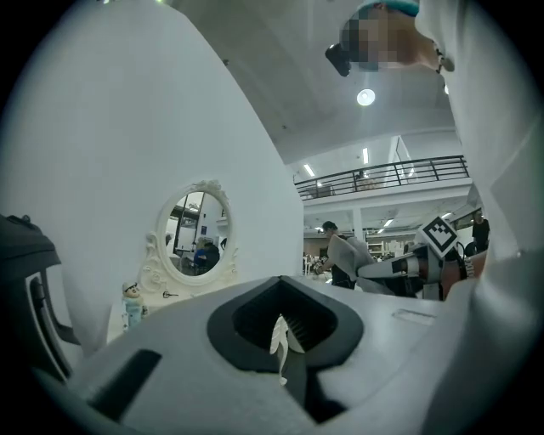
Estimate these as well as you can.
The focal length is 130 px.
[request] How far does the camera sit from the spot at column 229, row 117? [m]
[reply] Looks like 1.032 meters.
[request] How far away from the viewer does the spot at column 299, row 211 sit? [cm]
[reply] Around 216.7 centimeters.
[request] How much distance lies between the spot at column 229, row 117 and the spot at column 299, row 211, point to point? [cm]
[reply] Somewhere around 166.7 centimeters.
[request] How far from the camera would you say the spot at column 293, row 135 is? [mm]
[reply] Depth: 4415 millimeters.
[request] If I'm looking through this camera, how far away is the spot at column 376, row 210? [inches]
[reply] Roughly 127.6 inches.
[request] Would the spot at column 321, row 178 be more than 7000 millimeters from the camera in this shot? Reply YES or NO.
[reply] NO.
